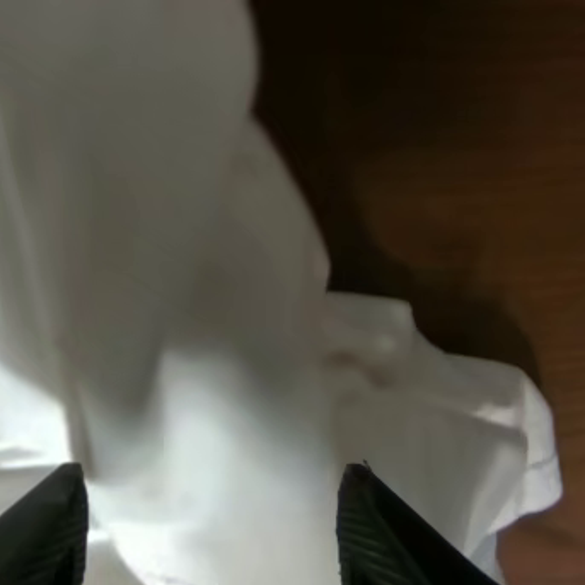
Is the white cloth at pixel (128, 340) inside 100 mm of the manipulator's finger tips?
Yes

